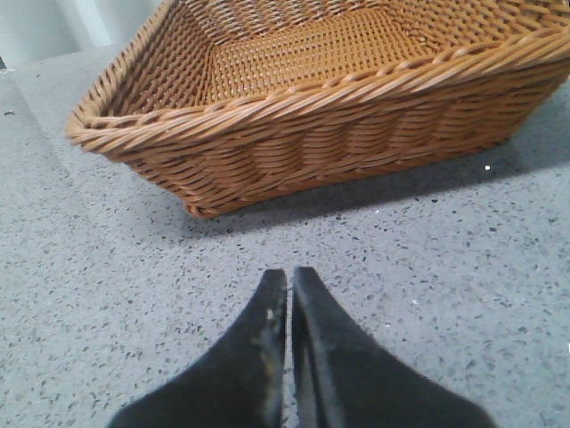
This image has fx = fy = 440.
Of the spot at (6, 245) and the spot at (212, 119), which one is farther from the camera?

Between the spot at (6, 245) and the spot at (212, 119), the one that lies farther from the camera is the spot at (6, 245).

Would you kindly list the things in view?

Woven basket, speckled surface, dark blurry gripper part

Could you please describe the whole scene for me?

A brown woven basket with sloping sides rests on a pale grey, speckled surface, and no contents can be seen in the visible part of it. A dark, blurry shape, probably part of the gripper, rises from the bottom edge of the photo.

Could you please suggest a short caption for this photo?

Wicker basket on a speckled countertop

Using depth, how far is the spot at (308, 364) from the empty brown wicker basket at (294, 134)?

A string stretched from the spot at (308, 364) to the empty brown wicker basket at (294, 134) would measure 12.2 centimeters.

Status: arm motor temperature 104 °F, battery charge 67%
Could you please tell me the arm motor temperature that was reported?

104 °F

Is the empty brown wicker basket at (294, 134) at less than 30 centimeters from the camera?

Yes.

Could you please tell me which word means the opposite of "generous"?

Stingy

